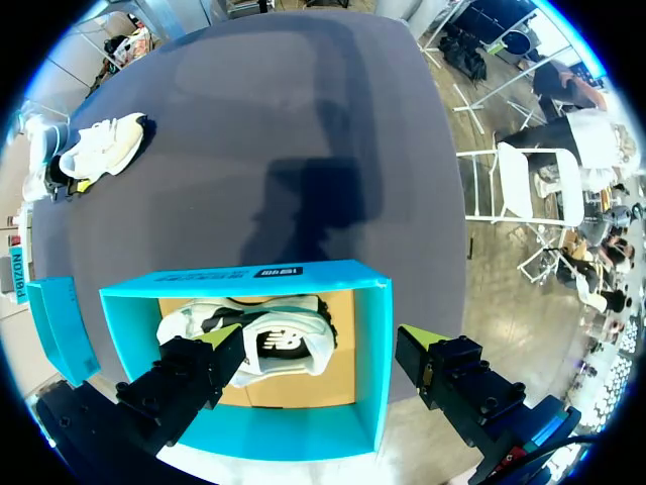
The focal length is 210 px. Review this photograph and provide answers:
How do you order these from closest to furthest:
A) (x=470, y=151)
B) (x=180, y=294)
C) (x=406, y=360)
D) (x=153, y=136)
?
(x=406, y=360)
(x=180, y=294)
(x=153, y=136)
(x=470, y=151)

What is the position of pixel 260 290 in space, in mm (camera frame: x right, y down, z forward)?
(-55, 39, 185)

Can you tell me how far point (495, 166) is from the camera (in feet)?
3.760

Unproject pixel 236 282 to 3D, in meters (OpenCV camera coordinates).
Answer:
(-0.089, 0.037, 0.209)

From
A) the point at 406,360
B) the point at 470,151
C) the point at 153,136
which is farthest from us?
the point at 470,151

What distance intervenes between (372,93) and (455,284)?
0.397m

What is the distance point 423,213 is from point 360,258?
137 millimetres

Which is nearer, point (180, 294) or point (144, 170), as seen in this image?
point (180, 294)

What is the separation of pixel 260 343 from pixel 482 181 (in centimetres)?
168.3

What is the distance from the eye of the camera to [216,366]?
0.074m

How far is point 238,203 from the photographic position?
0.312 meters

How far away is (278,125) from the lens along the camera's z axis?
1.013 feet

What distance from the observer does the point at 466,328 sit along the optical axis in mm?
1244

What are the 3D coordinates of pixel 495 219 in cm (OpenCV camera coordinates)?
(102.4, -16.2, 94.8)

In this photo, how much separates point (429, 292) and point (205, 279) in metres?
0.359

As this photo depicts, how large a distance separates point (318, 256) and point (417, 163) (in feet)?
0.783

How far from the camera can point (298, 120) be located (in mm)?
311

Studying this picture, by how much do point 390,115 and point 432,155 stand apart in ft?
0.351

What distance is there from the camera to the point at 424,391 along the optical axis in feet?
0.228

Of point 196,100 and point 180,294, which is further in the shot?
point 196,100

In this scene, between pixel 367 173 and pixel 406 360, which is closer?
pixel 406 360

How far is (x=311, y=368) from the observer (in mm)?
219

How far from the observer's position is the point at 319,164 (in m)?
0.319
